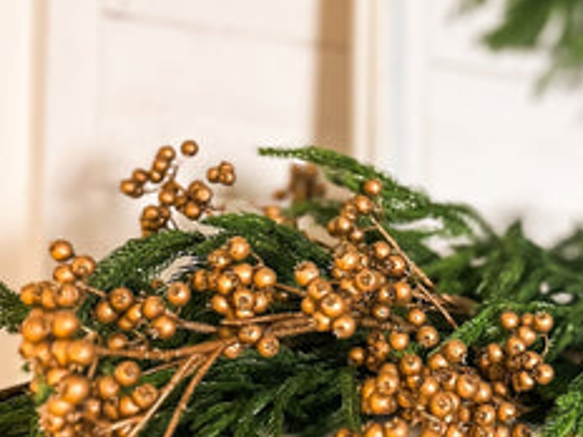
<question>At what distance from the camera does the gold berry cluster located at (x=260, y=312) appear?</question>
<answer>Somewhere near 73.8cm.</answer>
